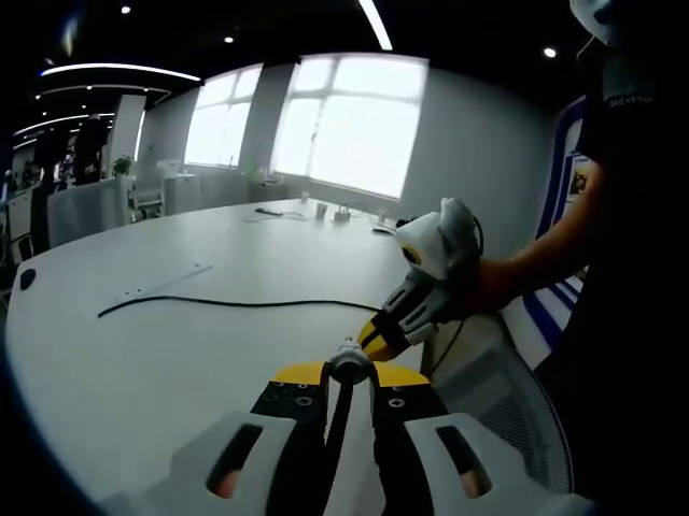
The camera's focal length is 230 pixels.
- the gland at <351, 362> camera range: 0.1 meters
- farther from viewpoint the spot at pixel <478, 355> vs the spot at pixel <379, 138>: the spot at pixel <379, 138>
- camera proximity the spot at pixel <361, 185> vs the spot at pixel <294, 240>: the spot at pixel <294, 240>
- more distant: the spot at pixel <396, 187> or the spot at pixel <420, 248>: the spot at pixel <396, 187>
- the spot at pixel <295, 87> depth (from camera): 2.5 meters
